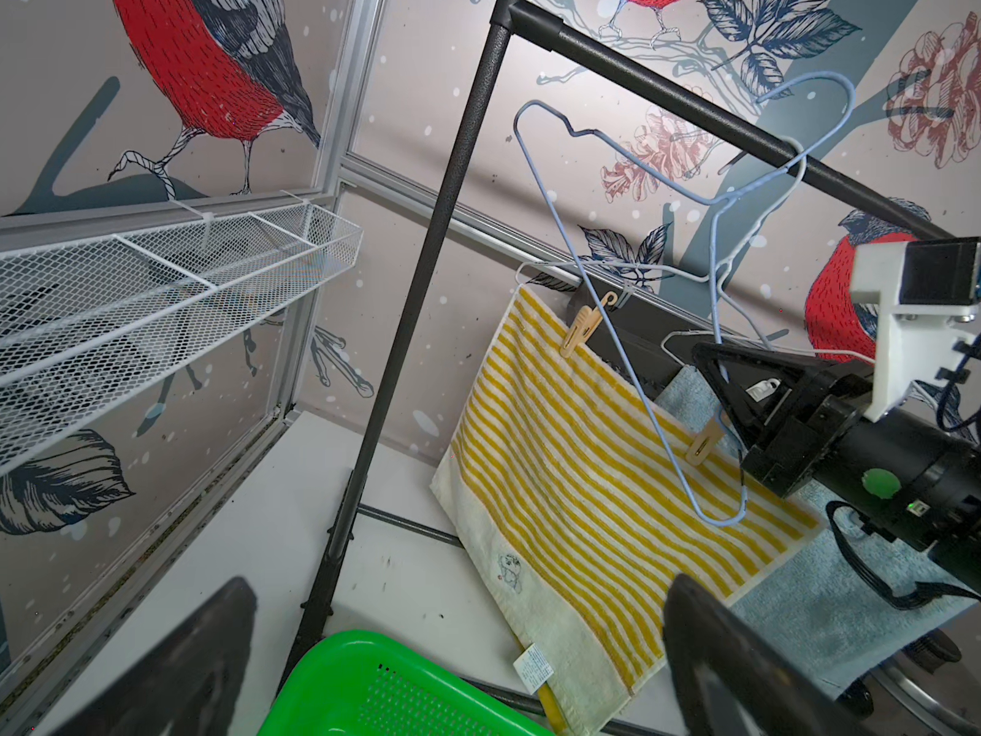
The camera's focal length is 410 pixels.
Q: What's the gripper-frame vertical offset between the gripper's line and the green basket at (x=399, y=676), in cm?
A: down: 34.5
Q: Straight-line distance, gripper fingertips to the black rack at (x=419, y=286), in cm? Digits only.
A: 29.9
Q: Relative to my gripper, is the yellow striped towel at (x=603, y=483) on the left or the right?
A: right
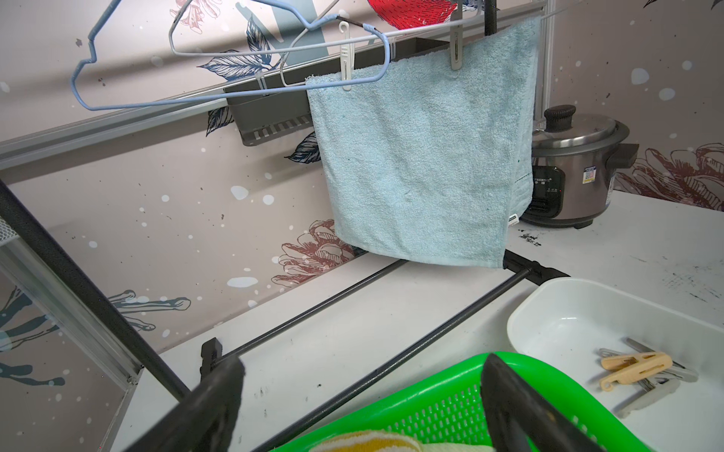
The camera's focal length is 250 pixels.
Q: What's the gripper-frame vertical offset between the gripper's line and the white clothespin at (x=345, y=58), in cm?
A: up: 11.7
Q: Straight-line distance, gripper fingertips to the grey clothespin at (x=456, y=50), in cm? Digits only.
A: 35.3
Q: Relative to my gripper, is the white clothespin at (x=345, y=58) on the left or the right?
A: left
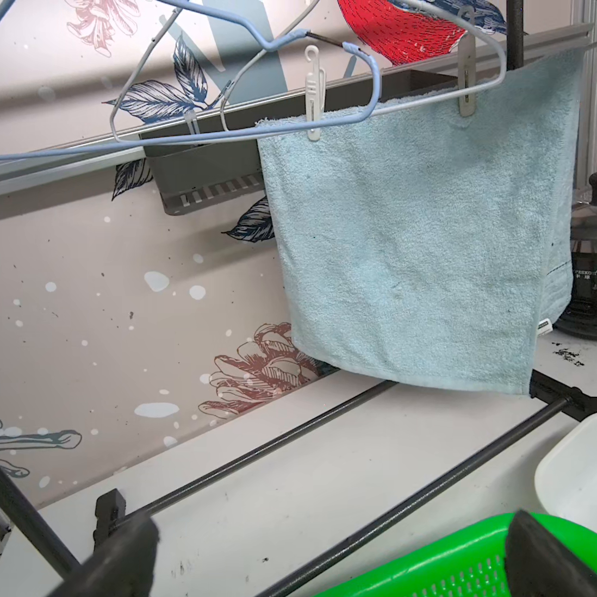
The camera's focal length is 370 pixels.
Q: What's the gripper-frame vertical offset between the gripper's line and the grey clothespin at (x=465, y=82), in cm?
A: up: 11.7
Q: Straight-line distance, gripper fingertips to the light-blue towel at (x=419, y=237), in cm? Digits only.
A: 34.7
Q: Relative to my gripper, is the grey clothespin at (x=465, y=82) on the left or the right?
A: right
